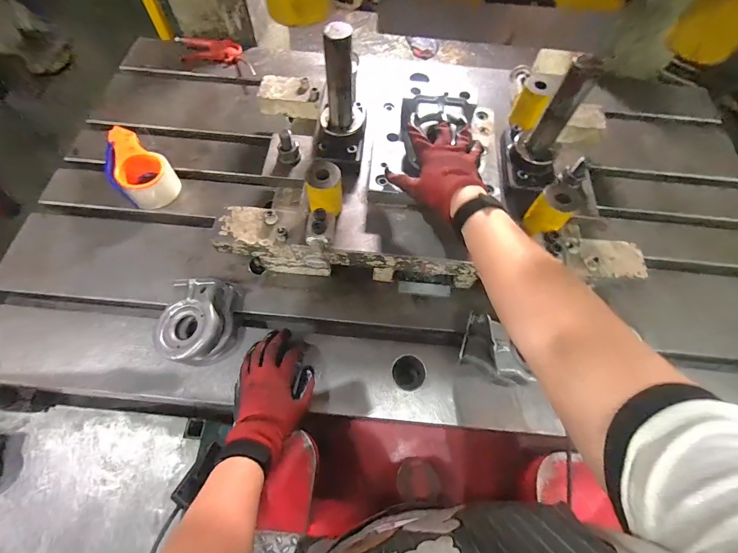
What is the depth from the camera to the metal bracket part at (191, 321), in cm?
52.7
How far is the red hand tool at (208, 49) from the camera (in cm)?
83.5
